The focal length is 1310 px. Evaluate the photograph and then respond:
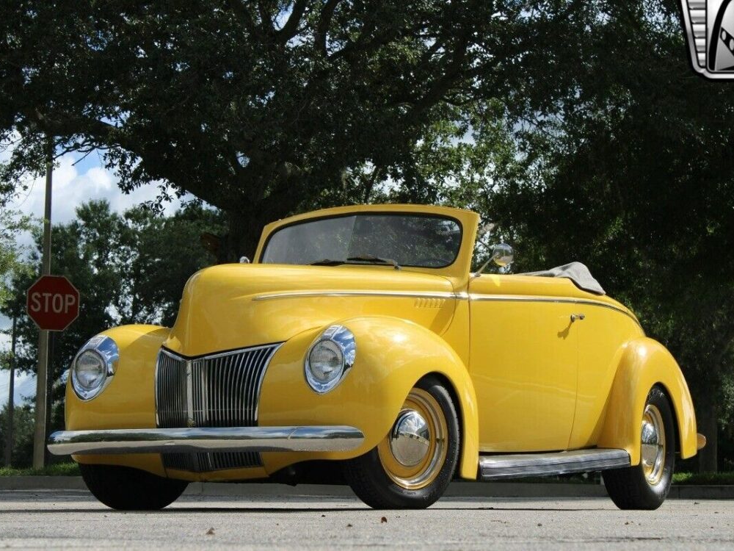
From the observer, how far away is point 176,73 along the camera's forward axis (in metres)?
18.6

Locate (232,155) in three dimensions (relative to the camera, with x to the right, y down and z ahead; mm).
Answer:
(-2253, -2007, 21900)

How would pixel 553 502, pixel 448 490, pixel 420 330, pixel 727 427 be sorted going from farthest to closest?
pixel 727 427 > pixel 448 490 > pixel 553 502 > pixel 420 330

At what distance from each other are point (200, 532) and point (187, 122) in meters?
13.8

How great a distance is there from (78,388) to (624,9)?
48.1 feet

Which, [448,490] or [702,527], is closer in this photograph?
[702,527]

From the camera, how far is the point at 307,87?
18701mm

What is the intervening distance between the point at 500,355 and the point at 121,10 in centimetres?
1335

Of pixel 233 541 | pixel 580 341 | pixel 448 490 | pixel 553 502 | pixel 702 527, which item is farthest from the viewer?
pixel 448 490

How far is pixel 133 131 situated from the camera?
20.7m

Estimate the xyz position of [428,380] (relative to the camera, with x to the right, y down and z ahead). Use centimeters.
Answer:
(36, 62, 769)

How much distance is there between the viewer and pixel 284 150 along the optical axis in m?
19.5

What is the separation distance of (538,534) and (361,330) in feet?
7.12

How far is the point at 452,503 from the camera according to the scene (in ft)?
42.2

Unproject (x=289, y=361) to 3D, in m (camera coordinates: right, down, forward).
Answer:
(-0.44, 0.49, 7.48)

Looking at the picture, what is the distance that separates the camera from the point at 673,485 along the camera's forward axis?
20216 millimetres

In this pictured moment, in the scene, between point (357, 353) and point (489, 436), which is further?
point (489, 436)

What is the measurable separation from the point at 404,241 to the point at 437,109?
14.8 metres

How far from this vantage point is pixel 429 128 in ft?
85.5

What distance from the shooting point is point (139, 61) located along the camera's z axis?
19.0 m

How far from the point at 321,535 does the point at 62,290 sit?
17.4 metres

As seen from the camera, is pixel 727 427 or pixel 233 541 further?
pixel 727 427

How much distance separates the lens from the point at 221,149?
847 inches
